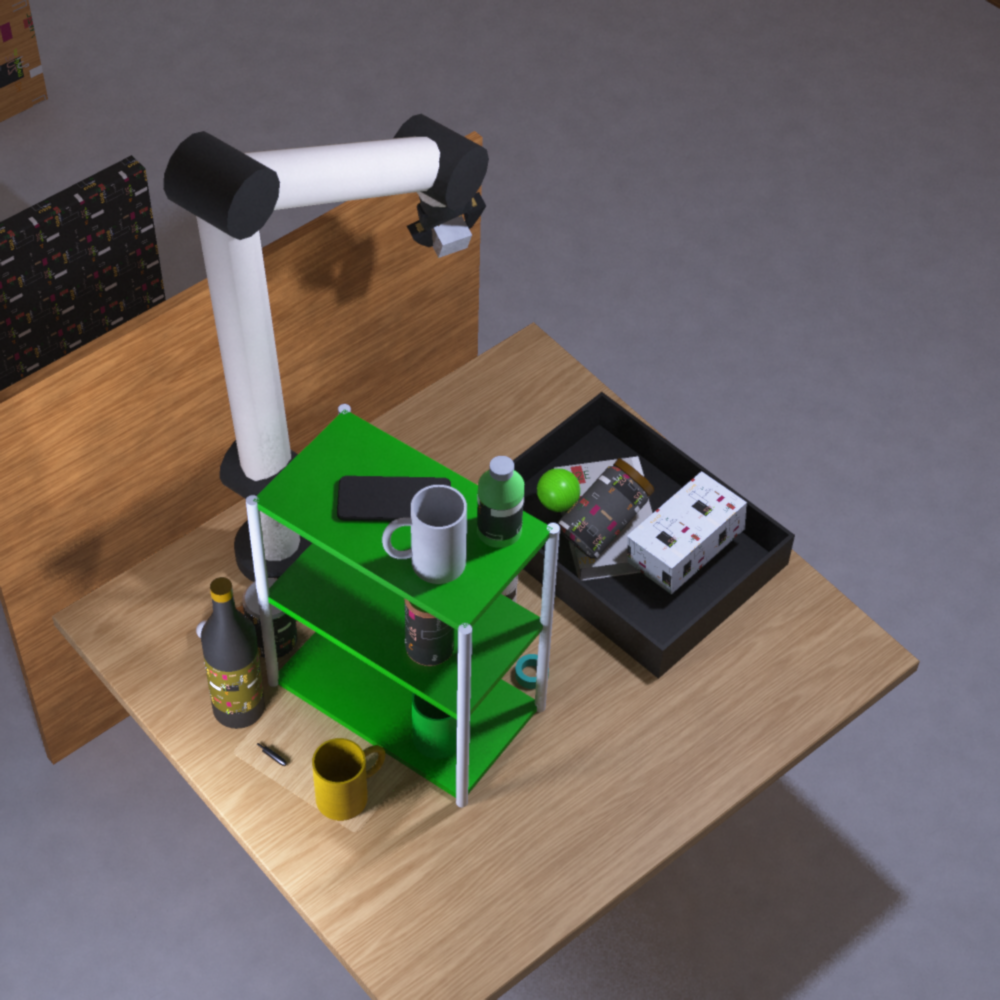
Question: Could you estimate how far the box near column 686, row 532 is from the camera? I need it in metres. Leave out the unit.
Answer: 3.02

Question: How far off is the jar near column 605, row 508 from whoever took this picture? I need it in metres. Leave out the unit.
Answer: 3.01

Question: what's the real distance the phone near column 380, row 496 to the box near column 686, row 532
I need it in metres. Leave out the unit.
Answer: 0.59

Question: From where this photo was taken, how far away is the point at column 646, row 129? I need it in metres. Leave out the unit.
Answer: 4.66

